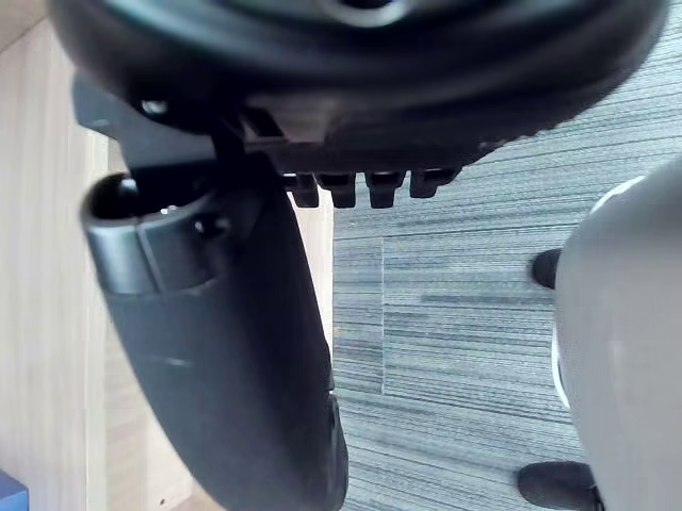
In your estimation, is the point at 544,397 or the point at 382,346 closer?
the point at 544,397

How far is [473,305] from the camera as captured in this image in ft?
1.85

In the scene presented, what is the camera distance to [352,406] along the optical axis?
66.0 centimetres

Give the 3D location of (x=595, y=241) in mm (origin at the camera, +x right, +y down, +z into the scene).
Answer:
(118, -9, 154)

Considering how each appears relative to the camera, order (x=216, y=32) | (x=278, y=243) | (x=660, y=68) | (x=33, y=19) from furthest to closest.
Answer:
(x=660, y=68)
(x=33, y=19)
(x=278, y=243)
(x=216, y=32)

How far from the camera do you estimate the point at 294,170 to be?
0.07 meters

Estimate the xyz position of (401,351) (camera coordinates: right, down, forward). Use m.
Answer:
(0.101, 0.176, 0.619)

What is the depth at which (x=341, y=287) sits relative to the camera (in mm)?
672

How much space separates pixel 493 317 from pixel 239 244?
1.885ft

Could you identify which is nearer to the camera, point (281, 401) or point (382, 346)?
point (281, 401)

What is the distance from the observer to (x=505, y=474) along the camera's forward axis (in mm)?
542

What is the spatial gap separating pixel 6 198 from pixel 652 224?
503mm

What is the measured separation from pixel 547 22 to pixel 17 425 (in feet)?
1.66

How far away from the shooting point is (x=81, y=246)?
278 millimetres

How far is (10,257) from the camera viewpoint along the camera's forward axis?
317 millimetres

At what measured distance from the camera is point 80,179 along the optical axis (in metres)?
0.28

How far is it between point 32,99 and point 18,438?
1.125ft

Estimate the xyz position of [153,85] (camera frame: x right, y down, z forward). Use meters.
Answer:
(-0.026, -0.023, 0.043)

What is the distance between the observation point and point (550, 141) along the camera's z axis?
1.686 ft

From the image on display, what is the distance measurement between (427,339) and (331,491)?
1.773 feet

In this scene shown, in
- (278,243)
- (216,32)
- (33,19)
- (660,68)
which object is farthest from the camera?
(660,68)

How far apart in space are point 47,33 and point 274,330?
1.402 ft

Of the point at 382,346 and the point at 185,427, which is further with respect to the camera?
the point at 382,346
